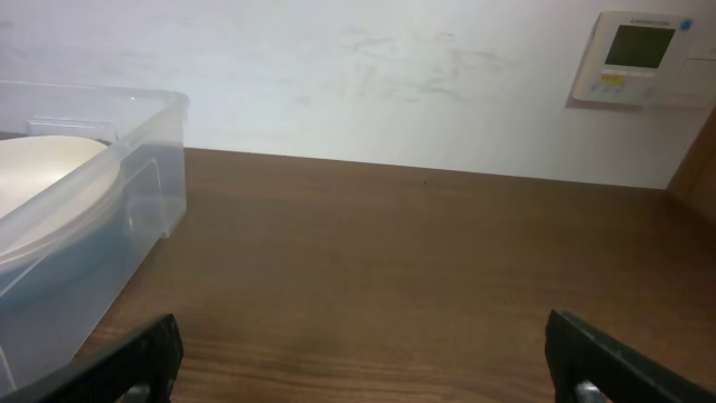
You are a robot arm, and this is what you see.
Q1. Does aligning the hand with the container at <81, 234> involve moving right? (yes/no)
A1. no

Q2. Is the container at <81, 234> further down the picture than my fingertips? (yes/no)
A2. no

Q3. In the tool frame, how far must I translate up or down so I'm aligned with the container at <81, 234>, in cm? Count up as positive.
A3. -5.7

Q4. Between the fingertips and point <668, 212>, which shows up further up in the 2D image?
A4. point <668, 212>

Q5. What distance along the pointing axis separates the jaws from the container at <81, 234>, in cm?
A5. 14.9

